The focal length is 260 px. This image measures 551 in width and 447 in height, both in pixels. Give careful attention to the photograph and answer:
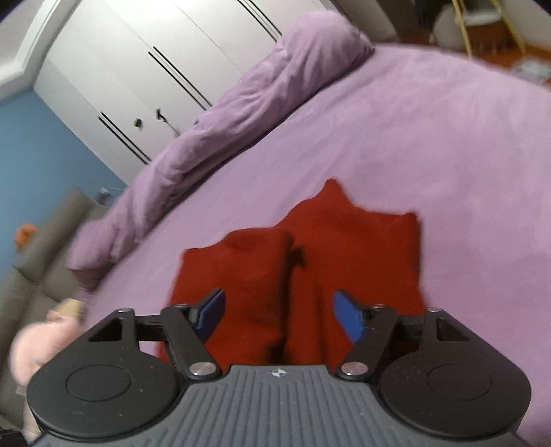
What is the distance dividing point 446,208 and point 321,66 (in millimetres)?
567

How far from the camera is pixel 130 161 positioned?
2.094 meters

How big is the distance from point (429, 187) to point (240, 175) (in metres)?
0.439

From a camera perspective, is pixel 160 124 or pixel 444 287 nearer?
pixel 444 287

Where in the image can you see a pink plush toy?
(38, 344)

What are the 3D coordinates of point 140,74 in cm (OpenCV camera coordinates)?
(-113.0, -129.5, 157.3)

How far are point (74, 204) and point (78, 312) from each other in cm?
100.3

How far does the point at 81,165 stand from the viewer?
182.2 cm

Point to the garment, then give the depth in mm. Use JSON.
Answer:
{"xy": [310, 261], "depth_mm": 199}

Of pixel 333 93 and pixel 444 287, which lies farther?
pixel 333 93

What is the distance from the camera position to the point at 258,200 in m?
0.415

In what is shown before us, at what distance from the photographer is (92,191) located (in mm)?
1855

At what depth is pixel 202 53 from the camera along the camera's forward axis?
60.19 inches

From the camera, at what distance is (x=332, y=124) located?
413mm

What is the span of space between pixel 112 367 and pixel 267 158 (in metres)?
0.504

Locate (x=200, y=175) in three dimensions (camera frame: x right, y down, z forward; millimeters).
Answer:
(-253, -186, 782)

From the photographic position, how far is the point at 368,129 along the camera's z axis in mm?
321

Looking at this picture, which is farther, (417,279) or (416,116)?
(416,116)

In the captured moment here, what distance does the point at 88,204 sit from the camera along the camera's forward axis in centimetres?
157.7
